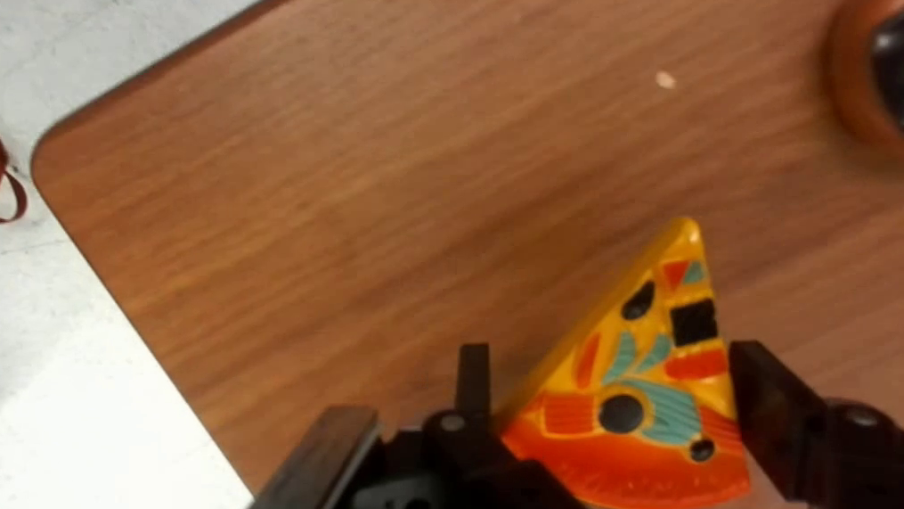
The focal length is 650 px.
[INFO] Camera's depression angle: 76 degrees
